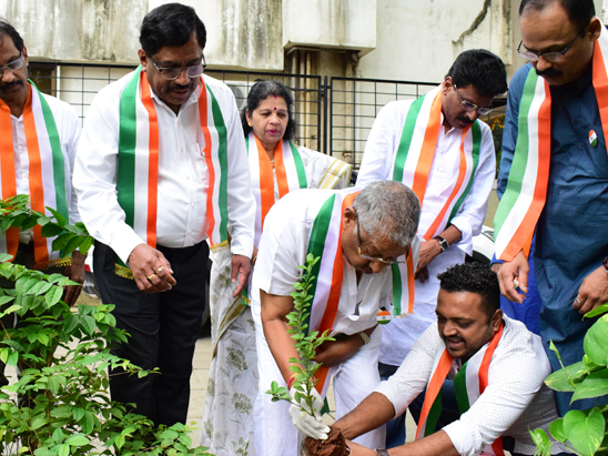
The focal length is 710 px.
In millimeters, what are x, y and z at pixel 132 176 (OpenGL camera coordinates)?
(-633, 188, -2579)

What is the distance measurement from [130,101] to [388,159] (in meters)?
1.32

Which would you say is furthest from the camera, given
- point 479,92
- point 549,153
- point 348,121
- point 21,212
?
point 348,121

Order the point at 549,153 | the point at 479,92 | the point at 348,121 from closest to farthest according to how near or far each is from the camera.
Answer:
the point at 549,153, the point at 479,92, the point at 348,121

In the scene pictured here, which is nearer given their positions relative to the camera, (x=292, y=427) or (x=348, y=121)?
(x=292, y=427)

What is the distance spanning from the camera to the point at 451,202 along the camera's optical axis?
3.27m

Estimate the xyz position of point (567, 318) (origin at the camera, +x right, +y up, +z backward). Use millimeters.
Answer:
(843, -292, -2329)

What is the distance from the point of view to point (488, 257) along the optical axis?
5.33m

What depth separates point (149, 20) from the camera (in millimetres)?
2480

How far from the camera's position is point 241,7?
10.7 meters

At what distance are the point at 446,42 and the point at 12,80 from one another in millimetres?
10025

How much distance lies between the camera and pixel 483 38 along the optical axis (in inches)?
471

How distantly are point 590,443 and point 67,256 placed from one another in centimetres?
169

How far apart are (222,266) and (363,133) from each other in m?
7.43

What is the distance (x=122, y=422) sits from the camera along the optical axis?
198 cm

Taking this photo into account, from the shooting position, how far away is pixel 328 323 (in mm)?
2579

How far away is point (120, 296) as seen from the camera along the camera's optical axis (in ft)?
8.36

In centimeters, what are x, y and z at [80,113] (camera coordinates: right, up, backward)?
(-284, 145, -884)

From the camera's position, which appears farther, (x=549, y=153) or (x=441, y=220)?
(x=441, y=220)

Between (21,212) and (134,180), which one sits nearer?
(21,212)

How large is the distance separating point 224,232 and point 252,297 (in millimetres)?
287

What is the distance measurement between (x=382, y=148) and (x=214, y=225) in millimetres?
1004

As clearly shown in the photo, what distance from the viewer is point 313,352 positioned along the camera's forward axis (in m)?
2.04
